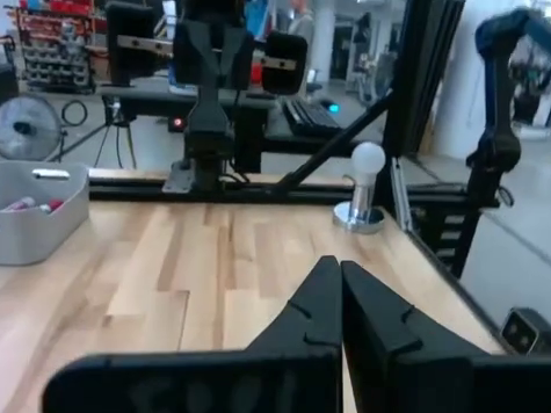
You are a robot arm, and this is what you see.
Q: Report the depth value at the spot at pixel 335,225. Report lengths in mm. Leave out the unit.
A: 681
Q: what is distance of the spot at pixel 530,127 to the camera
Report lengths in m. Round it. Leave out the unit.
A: 5.00
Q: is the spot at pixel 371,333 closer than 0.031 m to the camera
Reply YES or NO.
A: NO
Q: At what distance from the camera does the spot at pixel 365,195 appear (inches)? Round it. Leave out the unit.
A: 26
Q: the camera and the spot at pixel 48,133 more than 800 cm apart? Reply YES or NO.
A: NO
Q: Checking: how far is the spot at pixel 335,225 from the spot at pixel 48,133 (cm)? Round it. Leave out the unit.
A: 314
